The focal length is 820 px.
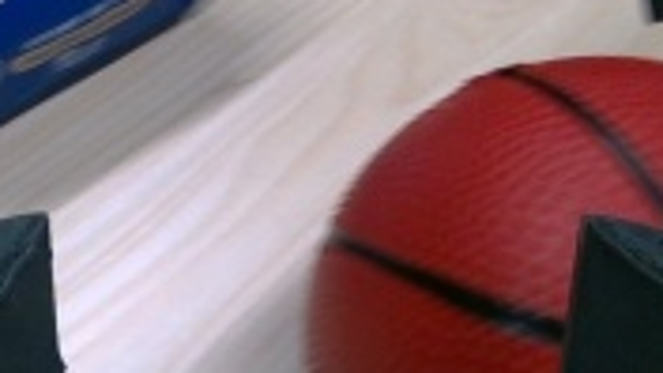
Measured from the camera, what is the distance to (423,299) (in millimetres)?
154

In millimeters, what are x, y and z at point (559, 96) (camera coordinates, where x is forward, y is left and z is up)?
(168, -44, 18)

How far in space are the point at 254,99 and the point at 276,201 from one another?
0.053 meters

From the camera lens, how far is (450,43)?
36.7cm

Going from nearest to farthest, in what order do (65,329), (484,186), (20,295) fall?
(20,295)
(484,186)
(65,329)

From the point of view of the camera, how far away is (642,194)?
149 mm

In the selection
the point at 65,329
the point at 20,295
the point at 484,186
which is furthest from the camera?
the point at 65,329

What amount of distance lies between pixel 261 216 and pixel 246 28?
10.7 cm

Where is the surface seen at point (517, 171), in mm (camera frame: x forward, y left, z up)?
(157, -34, 3)

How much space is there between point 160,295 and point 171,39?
131mm

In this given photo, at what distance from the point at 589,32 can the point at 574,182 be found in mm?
256

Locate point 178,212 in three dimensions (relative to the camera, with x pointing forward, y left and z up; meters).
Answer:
(0.277, 0.053, -0.009)

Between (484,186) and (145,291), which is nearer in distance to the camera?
(484,186)

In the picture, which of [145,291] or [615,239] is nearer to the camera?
[615,239]

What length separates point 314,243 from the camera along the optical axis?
27.7 cm

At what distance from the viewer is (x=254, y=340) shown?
0.808 feet

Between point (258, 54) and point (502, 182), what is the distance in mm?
203

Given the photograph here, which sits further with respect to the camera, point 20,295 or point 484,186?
point 484,186

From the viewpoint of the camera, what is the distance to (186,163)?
29.3 centimetres

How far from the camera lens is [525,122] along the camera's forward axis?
6.47 inches

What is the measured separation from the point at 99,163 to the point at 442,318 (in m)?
0.173

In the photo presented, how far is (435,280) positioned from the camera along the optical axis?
0.504 feet

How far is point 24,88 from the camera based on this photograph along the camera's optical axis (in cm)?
28.1
